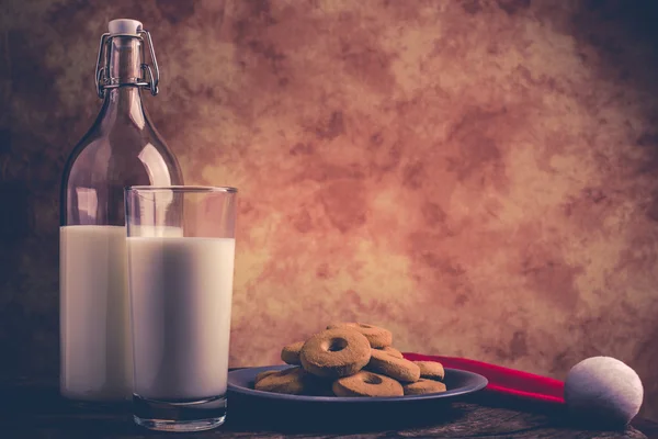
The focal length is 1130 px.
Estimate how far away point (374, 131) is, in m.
1.150
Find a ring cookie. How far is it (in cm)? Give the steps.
Position in the image: (336, 352)
Endpoints: (299, 358), (370, 348)
Apparent size = √((370 - 299)² + (358 - 348)²) = 72 px
Actual size ≈ 5.2 cm
Distance = focal length · actual size / apparent size = 1130 · 5.2 / 72 = 81.6 cm
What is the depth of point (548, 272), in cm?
116.8
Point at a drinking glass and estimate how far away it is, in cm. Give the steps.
Position in the image: (181, 303)
Endpoints: (179, 430), (181, 187)
Apparent size = √((181 - 179)² + (430 - 187)²) = 243 px
Actual size ≈ 16.8 cm
Distance = focal length · actual size / apparent size = 1130 · 16.8 / 243 = 78.1 cm
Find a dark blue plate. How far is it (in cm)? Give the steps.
Position in the image: (452, 384)
Endpoints: (228, 386), (485, 386)
Apparent size = 485 - 228 = 257 px
Actual size ≈ 19.9 cm
Distance = focal length · actual size / apparent size = 1130 · 19.9 / 257 = 87.5 cm
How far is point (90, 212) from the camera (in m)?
0.874
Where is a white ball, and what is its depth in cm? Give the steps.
Position in the image: (603, 390)
Endpoints: (566, 380), (642, 401)
Apparent size = √((642 - 566)² + (401 - 380)²) = 79 px
Actual size ≈ 5.7 cm
Distance = focal length · actual size / apparent size = 1130 · 5.7 / 79 = 81.5 cm
